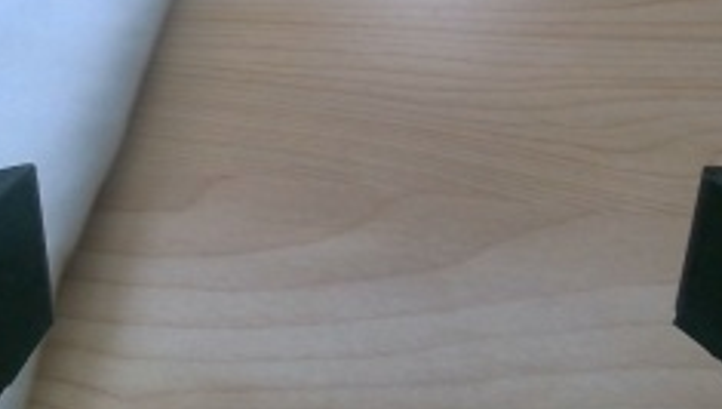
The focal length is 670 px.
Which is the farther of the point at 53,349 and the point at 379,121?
the point at 379,121

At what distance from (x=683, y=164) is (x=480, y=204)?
0.065m

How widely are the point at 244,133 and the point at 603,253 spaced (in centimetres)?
11.1

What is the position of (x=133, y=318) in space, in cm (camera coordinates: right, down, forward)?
(-6.2, 3.1, 17.9)

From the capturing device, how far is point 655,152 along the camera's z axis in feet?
0.699

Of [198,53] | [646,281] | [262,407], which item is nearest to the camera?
[262,407]

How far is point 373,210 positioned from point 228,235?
43 mm

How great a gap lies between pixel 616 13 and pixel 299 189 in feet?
0.432

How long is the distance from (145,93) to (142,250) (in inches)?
2.20

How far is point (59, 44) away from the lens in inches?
7.05

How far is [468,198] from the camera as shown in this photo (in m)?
0.202

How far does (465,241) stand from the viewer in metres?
0.195

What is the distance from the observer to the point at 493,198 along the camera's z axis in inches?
7.95

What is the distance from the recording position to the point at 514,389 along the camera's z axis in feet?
0.581

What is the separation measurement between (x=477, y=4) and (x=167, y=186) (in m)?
0.127

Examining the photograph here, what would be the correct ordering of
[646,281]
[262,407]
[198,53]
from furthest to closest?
1. [198,53]
2. [646,281]
3. [262,407]

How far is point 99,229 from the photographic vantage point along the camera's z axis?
0.190 meters

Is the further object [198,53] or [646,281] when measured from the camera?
[198,53]

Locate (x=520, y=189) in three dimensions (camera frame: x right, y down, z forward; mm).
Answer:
(47, -5, 204)

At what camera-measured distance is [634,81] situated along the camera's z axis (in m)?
0.225

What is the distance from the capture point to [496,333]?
183 mm

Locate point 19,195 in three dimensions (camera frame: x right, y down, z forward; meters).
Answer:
(-0.041, -0.001, 0.077)
